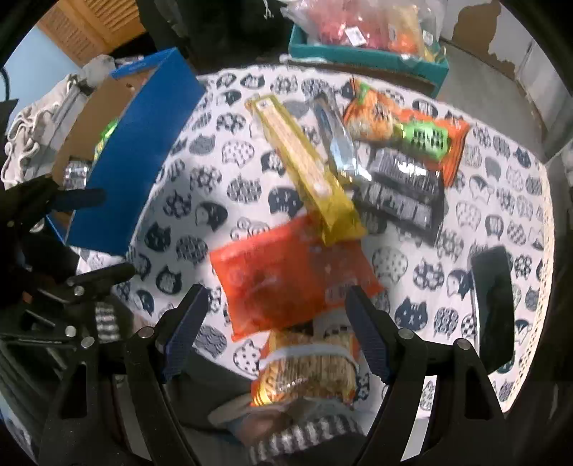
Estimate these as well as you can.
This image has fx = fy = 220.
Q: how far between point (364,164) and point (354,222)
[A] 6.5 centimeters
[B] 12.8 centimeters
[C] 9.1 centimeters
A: C
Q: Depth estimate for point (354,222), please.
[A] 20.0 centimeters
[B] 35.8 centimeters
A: A
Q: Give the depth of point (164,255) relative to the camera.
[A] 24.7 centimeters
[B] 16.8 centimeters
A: A
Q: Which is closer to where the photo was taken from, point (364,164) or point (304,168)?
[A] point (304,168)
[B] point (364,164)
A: A
